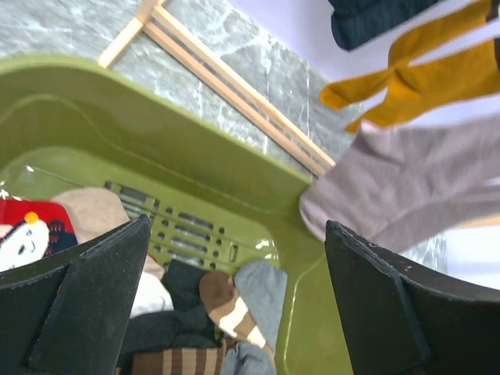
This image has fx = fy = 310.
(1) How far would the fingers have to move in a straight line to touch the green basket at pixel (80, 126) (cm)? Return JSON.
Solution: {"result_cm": 21.3}
